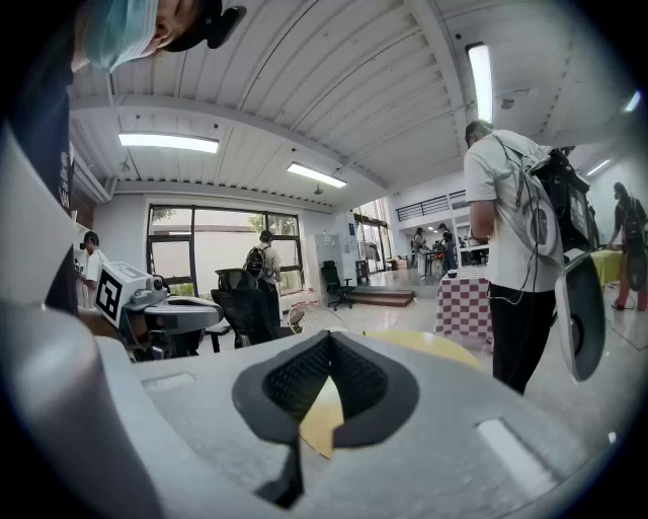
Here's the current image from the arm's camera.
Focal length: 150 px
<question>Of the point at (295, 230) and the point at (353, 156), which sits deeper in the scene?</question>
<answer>The point at (295, 230)</answer>
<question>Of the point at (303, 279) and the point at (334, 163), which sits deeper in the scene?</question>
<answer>The point at (303, 279)</answer>
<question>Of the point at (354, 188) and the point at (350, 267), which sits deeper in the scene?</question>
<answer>The point at (350, 267)</answer>
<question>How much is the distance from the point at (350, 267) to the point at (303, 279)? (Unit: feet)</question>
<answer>4.8 feet</answer>
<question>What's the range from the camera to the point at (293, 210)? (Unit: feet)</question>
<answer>13.9 feet</answer>
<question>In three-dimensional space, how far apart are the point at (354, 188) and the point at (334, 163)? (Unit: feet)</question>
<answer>4.9 feet</answer>
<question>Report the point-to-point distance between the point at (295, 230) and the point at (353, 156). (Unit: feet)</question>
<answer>8.6 feet</answer>
